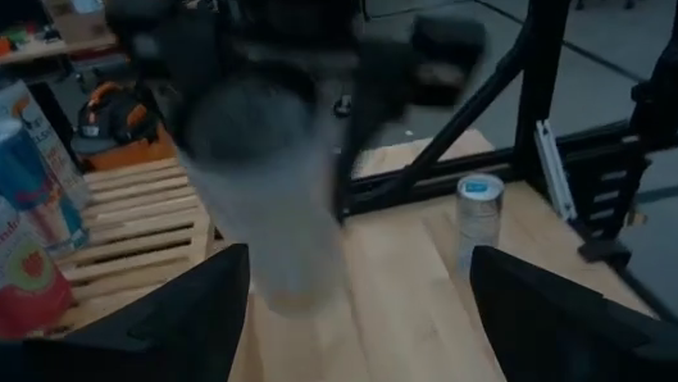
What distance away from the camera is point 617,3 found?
13.716ft

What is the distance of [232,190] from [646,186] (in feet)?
7.532

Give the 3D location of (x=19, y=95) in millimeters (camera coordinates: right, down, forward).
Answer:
(-318, -95, 405)

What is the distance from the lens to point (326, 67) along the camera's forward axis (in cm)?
20.7

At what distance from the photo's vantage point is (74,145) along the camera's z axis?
6.972ft

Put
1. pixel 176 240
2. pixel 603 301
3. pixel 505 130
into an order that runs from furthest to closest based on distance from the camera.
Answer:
pixel 505 130
pixel 176 240
pixel 603 301

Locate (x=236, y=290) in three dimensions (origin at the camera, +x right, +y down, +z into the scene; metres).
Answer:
(-0.022, 0.022, 0.090)

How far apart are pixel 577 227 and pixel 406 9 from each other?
4.466m

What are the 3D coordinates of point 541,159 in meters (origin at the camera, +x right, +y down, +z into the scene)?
(0.313, -0.049, 0.645)

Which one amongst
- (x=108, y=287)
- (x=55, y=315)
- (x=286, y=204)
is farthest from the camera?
(x=108, y=287)

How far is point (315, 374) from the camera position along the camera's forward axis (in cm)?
46.4

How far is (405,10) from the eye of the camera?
4537 millimetres

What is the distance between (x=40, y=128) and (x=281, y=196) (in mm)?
389

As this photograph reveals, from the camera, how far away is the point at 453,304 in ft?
1.702

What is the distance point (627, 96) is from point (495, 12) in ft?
6.626

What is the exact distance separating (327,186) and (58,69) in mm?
4052

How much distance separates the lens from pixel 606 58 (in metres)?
3.136

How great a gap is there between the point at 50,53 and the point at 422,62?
2964 millimetres

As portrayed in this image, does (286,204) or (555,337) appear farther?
(286,204)

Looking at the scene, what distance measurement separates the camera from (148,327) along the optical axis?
0.202 ft

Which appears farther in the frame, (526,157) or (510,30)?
(510,30)

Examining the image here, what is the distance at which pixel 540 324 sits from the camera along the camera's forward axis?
0.079 m
